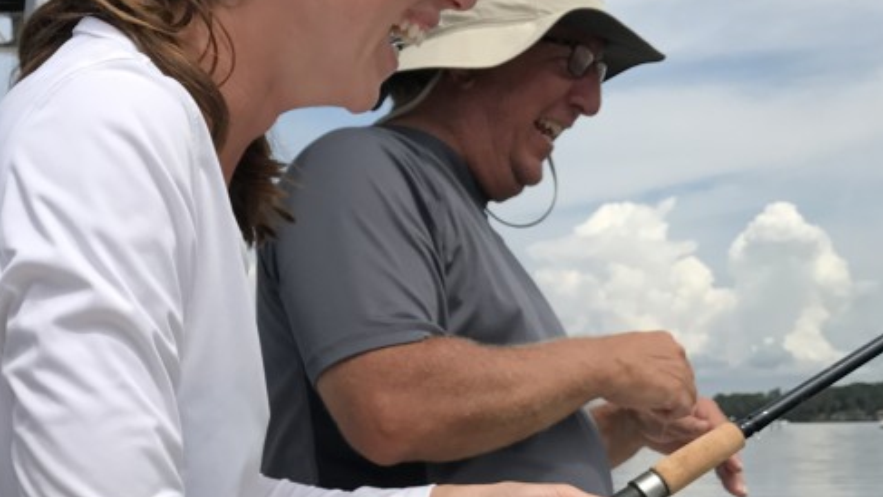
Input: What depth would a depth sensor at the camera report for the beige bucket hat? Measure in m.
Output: 1.93 meters
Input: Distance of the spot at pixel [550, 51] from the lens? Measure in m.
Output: 1.97 meters
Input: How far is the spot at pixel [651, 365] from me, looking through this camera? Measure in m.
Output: 1.86 meters
